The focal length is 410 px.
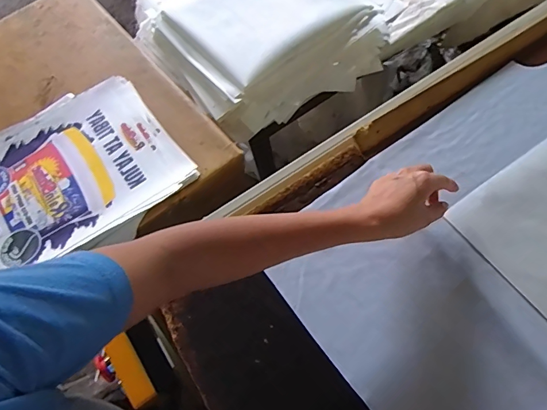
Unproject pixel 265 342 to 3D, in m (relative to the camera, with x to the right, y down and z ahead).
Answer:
(-0.010, 0.162, 0.487)

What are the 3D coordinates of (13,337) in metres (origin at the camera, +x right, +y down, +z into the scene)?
(-0.134, 0.068, 0.214)

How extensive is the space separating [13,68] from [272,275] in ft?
2.836

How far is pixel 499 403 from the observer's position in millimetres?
452

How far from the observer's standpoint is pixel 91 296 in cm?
27.4

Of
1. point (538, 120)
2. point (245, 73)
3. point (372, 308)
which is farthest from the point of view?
point (245, 73)

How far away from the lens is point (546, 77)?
0.607 meters

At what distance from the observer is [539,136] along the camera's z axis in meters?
0.568

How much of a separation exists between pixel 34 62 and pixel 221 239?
870 mm

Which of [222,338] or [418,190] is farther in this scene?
[222,338]

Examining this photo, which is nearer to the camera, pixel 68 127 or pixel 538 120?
pixel 538 120

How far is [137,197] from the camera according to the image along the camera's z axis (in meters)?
0.758

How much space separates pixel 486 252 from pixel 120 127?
691mm

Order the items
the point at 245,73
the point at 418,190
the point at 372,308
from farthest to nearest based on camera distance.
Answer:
the point at 245,73, the point at 372,308, the point at 418,190

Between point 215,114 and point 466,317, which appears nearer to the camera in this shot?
point 466,317

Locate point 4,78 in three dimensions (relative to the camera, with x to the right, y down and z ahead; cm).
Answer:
(-62.8, -29.5, 97.1)

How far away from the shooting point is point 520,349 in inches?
18.35

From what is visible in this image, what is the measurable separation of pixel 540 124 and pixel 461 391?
37.9cm

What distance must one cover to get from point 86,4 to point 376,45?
726 millimetres

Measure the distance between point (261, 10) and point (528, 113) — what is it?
57.1 centimetres

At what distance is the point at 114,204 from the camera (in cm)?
76.2

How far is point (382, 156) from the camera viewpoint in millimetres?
568

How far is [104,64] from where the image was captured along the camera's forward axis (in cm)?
98.7
